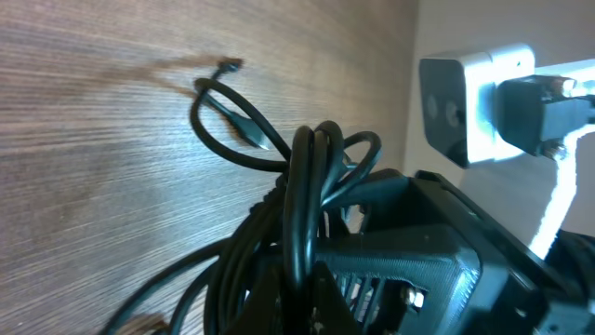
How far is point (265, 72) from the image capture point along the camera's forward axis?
300 mm

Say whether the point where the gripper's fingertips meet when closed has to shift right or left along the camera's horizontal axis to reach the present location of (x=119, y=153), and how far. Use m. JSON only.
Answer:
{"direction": "left", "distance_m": 0.112}

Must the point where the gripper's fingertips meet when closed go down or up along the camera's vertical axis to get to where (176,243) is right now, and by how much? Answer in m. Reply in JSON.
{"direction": "down", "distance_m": 0.025}

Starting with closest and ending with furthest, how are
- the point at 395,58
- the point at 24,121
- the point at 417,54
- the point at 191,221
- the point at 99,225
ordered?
the point at 24,121, the point at 99,225, the point at 191,221, the point at 395,58, the point at 417,54

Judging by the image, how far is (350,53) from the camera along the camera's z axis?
1.529 feet

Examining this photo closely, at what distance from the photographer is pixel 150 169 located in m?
0.208

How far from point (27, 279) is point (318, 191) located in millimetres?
170

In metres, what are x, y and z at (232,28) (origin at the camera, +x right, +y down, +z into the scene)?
(-0.056, -0.120, 0.257)

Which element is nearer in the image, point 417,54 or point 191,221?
point 191,221

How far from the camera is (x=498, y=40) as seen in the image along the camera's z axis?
2.382 ft

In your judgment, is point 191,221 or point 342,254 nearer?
point 342,254

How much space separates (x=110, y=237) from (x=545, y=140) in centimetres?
23.0

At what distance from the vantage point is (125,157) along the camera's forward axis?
19.3 centimetres

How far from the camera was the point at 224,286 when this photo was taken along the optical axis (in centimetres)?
10.6

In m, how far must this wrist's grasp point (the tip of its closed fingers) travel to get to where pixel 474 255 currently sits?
0.060

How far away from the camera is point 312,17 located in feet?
1.185

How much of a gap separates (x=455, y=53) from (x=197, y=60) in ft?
0.597

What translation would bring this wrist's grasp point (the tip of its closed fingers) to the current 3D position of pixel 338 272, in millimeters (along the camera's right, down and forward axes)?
(15, 1, 7)

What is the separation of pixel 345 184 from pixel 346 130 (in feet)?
1.254

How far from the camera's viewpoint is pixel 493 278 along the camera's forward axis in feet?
0.326

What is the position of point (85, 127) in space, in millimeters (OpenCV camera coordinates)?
(-122, -23, 171)

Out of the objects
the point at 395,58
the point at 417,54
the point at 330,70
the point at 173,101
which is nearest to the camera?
the point at 173,101

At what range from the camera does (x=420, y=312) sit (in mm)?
105

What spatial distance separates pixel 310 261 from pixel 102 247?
16.5cm

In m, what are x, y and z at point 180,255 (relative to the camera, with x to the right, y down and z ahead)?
(-0.094, 0.070, 0.240)

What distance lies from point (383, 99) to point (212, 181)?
1.588 ft

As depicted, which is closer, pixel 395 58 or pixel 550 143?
pixel 550 143
